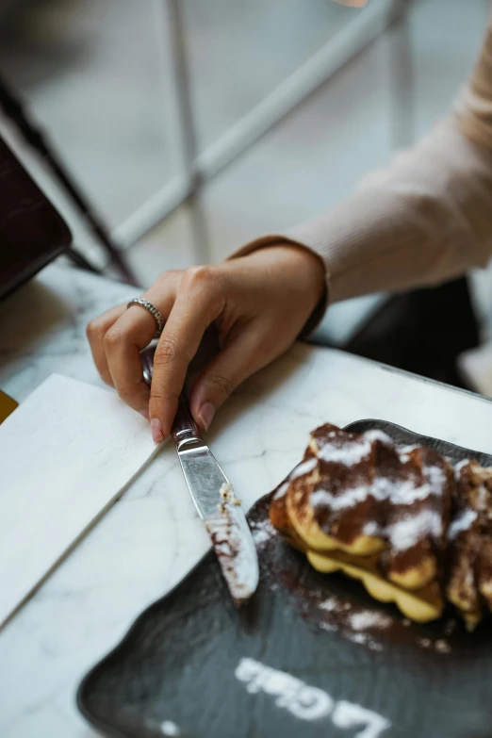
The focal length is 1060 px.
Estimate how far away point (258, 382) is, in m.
0.775
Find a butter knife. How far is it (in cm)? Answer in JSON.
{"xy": [212, 500], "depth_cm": 68.3}
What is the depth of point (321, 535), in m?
0.619
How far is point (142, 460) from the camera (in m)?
0.725
